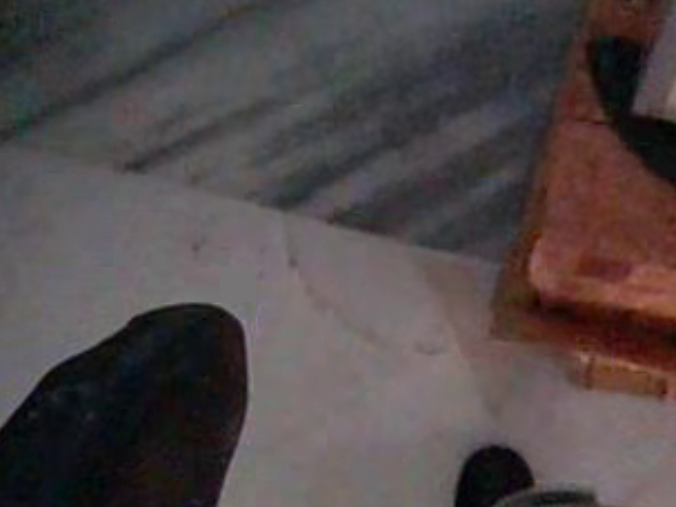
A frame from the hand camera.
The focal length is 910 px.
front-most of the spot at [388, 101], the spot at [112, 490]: spot at [112, 490]
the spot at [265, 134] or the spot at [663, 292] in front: spot at [663, 292]
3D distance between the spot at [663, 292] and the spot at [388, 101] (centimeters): 30.5
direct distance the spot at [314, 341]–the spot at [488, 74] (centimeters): 27.0
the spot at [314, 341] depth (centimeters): 74.9
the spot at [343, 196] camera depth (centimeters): 77.1
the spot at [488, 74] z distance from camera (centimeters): 77.1
